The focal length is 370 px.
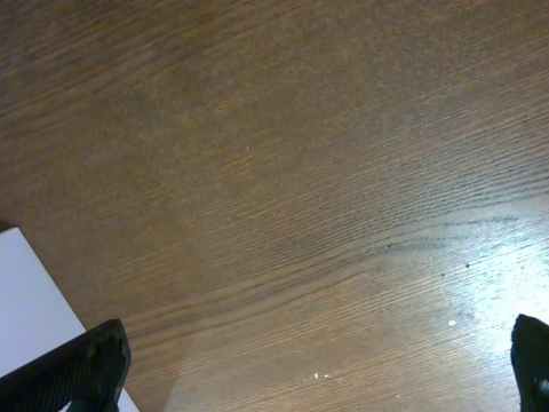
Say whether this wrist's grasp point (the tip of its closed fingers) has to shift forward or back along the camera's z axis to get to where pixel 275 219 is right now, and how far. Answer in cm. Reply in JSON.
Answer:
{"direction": "forward", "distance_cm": 15.0}

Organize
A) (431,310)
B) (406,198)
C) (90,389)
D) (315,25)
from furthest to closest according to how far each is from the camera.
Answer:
(431,310)
(406,198)
(315,25)
(90,389)

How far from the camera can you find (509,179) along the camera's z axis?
0.224 m

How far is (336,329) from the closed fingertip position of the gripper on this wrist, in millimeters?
182

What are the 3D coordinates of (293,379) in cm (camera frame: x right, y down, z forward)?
(1.5, 13.1, 28.0)

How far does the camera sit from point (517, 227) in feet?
0.763

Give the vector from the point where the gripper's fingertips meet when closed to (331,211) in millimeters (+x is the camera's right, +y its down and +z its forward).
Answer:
(29, -31, 145)

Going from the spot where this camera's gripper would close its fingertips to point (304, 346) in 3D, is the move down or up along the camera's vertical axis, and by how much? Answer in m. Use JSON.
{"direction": "down", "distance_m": 0.068}

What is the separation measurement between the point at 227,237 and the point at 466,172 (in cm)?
16.0

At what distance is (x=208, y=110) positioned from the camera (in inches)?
9.00

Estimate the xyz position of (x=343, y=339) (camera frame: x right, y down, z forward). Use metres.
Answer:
(0.051, 0.097, 0.266)

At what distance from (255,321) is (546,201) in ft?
0.697

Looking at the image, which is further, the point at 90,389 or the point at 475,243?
the point at 475,243

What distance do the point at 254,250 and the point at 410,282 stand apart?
0.359 feet

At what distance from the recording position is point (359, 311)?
10.20 inches

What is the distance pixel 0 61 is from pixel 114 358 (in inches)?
8.70

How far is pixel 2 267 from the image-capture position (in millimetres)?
229

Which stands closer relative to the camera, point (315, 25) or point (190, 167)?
point (315, 25)

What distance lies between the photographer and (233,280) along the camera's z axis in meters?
0.260

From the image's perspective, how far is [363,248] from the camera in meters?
0.246

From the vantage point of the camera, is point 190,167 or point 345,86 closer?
point 345,86

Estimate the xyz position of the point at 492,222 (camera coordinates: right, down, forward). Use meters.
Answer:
(0.144, 0.011, 0.233)

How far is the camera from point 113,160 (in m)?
0.242

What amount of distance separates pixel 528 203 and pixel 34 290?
1.055 ft

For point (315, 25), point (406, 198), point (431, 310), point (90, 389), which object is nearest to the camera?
point (90, 389)

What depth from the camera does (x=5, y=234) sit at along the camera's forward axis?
24.3 centimetres

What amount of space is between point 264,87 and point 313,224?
0.300ft
